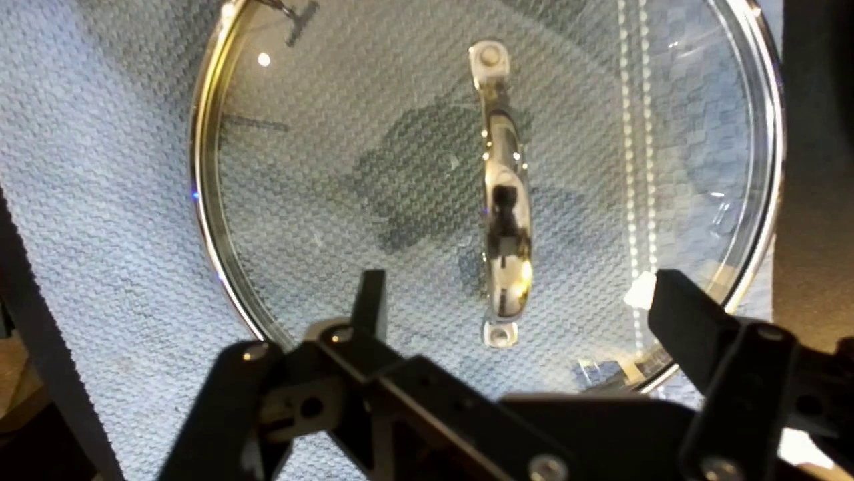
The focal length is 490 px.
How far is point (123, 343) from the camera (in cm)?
23.9
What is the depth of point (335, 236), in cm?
22.6
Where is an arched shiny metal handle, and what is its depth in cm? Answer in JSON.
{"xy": [505, 179], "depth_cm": 15.8}
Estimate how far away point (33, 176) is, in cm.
21.7
